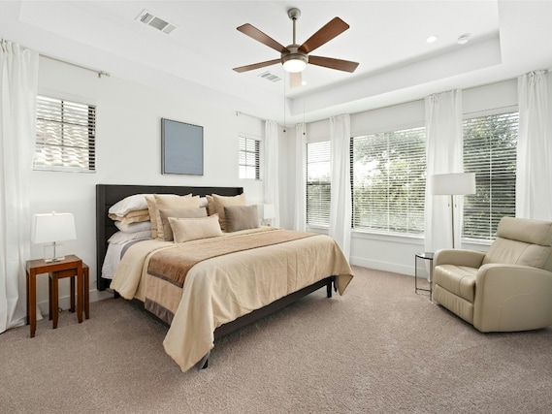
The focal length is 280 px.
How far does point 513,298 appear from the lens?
2.44 meters

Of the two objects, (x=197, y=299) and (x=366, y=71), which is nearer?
(x=197, y=299)

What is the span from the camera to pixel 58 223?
109 inches

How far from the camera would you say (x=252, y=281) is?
2.44 metres

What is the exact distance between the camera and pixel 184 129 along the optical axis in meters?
4.31

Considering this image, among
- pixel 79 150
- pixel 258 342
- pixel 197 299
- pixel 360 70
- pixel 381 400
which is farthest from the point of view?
pixel 360 70

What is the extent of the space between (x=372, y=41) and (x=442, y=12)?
762 millimetres

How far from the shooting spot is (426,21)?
2917 millimetres

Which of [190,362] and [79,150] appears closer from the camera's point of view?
[190,362]

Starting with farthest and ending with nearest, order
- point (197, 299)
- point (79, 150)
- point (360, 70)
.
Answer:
point (360, 70)
point (79, 150)
point (197, 299)

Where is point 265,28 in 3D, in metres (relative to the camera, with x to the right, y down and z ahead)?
(-0.11, -1.94, 3.10)

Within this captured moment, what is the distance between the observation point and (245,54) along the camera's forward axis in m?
3.71

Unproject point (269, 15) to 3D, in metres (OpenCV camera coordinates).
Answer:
(-0.06, -1.93, 2.87)

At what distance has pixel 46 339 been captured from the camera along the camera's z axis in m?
2.56

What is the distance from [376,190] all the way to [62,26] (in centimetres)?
459

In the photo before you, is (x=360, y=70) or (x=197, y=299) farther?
(x=360, y=70)

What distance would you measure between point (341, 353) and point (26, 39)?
4046 millimetres

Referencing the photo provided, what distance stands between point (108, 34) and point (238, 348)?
3433mm

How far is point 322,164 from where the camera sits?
18.8 feet

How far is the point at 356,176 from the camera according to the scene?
5.20 meters

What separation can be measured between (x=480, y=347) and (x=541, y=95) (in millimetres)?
3078

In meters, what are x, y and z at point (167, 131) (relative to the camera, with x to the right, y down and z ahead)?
(-1.53, -1.07, 4.11)

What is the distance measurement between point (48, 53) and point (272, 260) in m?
3.15
